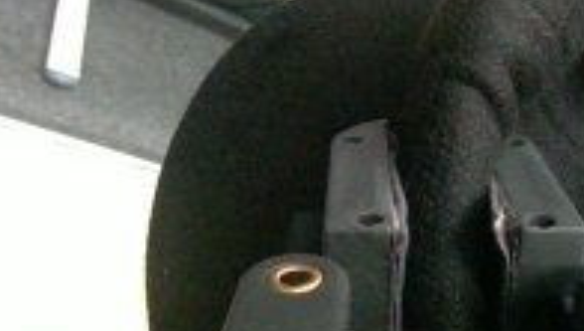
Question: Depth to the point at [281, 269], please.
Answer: 76 mm

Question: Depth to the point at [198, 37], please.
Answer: 1840 mm

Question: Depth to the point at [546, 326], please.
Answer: 78 mm

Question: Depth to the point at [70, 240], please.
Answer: 444 mm

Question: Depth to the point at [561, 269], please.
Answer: 75 mm

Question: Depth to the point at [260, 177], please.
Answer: 134 mm

